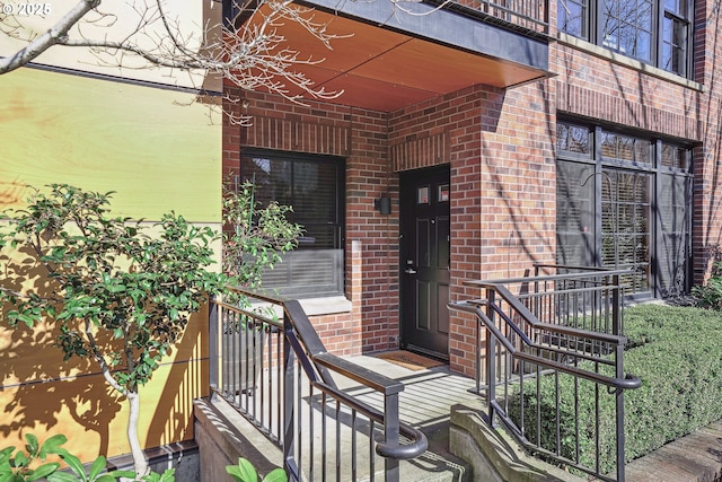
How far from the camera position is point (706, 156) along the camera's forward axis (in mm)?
6719

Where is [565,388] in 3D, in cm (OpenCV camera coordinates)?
(126, 91, 284)

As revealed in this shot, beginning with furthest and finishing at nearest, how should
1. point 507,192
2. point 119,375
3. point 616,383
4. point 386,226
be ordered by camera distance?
point 386,226 > point 507,192 > point 119,375 > point 616,383

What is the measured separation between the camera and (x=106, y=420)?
2.81 m

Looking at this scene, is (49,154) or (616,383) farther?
(49,154)

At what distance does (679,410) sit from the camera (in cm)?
312

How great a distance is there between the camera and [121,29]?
9.33 ft

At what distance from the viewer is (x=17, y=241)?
2299 millimetres

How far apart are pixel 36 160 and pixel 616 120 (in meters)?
5.73

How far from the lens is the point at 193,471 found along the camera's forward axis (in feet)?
9.89

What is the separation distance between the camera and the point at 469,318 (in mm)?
4316

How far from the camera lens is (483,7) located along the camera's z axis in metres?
4.23

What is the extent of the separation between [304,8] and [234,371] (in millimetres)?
2299

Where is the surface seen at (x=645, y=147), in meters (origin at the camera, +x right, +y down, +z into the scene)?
(3.81, -1.25, 6.17)

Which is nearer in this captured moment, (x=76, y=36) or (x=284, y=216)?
(x=76, y=36)

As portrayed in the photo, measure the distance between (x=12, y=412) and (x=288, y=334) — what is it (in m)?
1.67

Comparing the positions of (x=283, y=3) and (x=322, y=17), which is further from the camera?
(x=322, y=17)

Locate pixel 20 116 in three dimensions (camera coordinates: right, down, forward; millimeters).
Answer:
(-1928, -703, 2611)

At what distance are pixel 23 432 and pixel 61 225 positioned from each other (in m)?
1.21

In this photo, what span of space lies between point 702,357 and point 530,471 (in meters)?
2.05

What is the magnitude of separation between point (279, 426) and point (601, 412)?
1.80 m

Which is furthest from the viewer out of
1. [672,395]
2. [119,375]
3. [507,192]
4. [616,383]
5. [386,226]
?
[386,226]

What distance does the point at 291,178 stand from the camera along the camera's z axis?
15.4 ft
